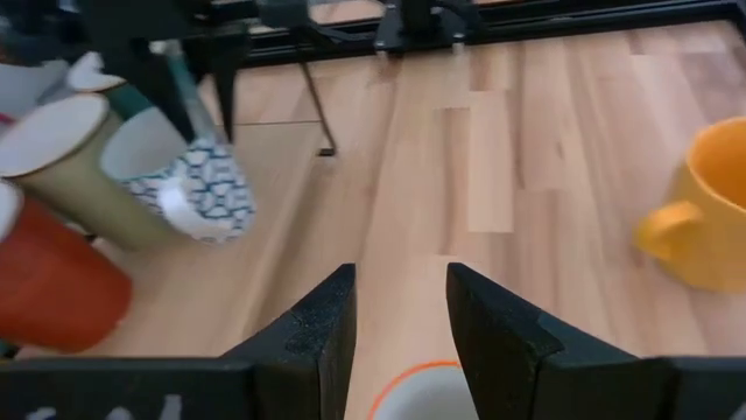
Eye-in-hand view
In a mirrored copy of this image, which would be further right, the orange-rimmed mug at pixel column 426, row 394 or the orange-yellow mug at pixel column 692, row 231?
the orange-rimmed mug

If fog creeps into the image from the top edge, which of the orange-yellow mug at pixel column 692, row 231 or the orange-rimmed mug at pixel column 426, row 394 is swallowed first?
the orange-yellow mug

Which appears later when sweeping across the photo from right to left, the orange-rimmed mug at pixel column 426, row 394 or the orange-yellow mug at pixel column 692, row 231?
the orange-rimmed mug

